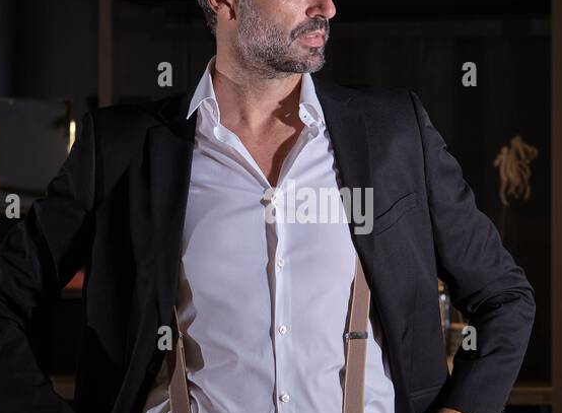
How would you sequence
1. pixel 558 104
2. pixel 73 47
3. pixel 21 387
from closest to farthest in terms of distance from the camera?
pixel 21 387, pixel 558 104, pixel 73 47

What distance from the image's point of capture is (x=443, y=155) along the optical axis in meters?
2.30

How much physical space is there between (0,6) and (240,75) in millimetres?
1892

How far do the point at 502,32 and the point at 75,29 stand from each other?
1.25 metres

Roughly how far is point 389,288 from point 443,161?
0.88ft

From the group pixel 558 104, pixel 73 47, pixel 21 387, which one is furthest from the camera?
pixel 73 47

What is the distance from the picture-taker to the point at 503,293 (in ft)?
7.37

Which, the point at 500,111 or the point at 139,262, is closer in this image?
the point at 139,262

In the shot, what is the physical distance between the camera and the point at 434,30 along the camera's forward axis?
3.69 m

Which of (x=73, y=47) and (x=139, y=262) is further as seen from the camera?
(x=73, y=47)

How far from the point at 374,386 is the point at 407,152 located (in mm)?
401

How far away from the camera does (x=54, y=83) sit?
3.95 metres

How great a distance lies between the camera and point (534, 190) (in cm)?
364

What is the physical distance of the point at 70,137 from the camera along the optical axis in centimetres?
383

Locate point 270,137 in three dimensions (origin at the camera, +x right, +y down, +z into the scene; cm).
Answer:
(-2, -12, 229)

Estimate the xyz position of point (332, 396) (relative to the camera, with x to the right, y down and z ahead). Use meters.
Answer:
(0.08, 0.30, 2.11)

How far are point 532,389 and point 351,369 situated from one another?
139 cm

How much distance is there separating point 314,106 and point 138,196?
0.34 metres

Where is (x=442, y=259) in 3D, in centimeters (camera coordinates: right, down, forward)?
(28, 9, 226)

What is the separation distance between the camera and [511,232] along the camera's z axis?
11.9ft

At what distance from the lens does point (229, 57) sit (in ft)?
7.66

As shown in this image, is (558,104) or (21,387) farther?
(558,104)

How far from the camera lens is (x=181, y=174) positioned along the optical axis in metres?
2.21
